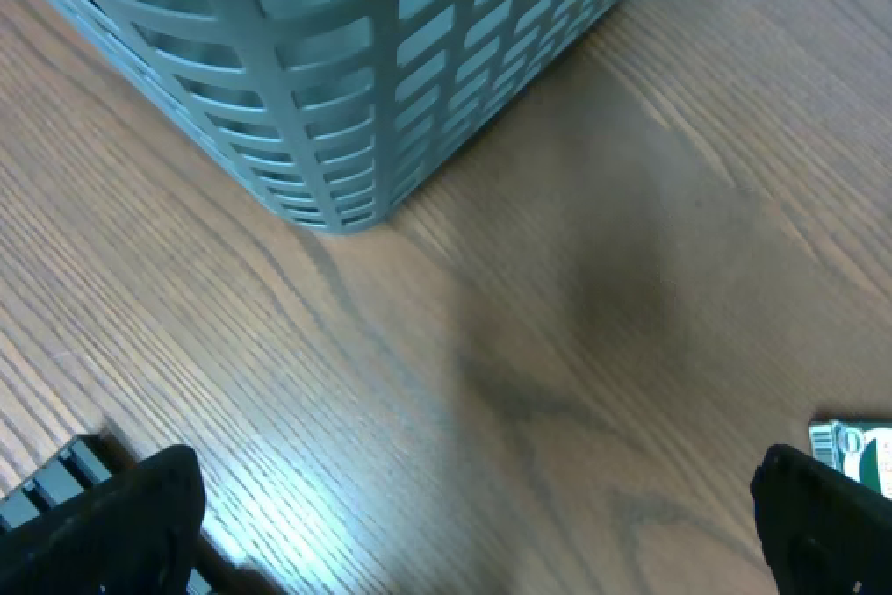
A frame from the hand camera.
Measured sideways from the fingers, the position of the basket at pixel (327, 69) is 4.1cm to the left.
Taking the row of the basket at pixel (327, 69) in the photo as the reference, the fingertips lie below it.
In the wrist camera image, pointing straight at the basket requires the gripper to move up.
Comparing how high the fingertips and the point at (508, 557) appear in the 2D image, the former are higher.
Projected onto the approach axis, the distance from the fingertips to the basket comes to 10.0cm.
